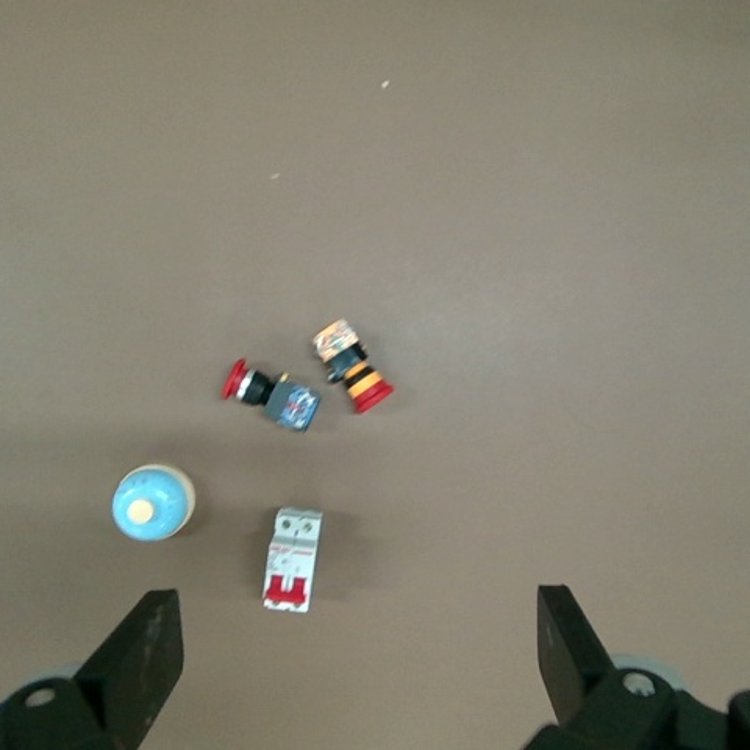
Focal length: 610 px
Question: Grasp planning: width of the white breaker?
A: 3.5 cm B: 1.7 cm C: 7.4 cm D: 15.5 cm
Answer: A: 3.5 cm

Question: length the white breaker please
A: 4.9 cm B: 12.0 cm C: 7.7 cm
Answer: C: 7.7 cm

